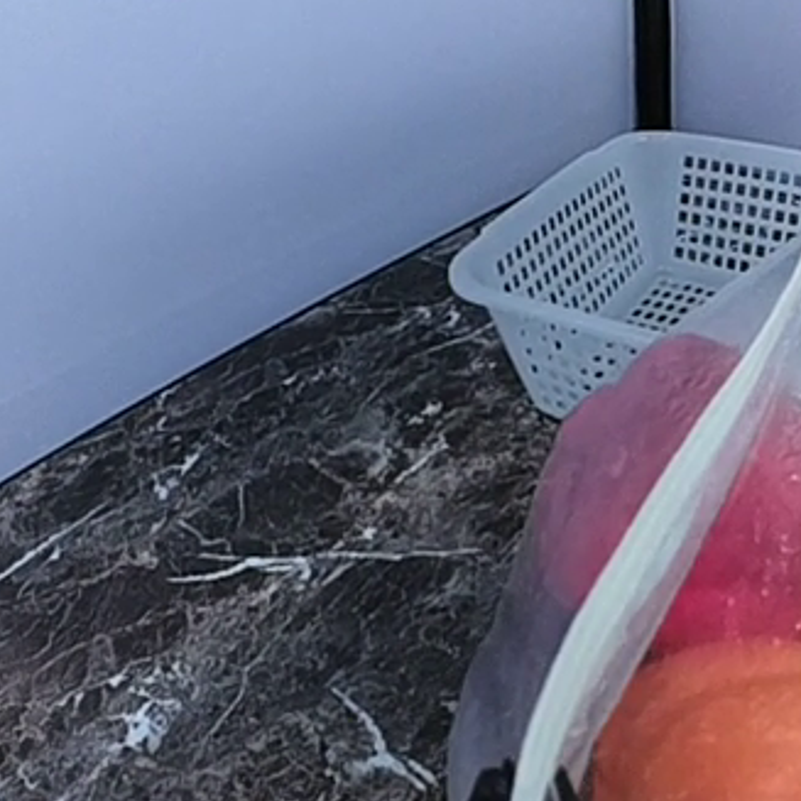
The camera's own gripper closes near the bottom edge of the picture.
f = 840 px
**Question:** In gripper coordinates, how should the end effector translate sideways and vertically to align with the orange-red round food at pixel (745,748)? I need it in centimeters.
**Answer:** You'd move 4.1 centimeters to the right and 3.3 centimeters down.

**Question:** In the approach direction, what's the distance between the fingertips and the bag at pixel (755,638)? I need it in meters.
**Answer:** Close to 0.063 meters.

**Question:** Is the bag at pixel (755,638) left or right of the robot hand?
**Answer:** I'd say right.

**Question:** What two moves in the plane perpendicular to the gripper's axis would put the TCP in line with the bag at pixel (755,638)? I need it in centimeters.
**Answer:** The sideways and vertical offset from the gripper's axis to the bag at pixel (755,638) is 4.9 centimeters to the right and 3.3 centimeters down.

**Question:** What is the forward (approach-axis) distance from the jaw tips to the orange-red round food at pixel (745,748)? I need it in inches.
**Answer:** Something like 1.3 inches.

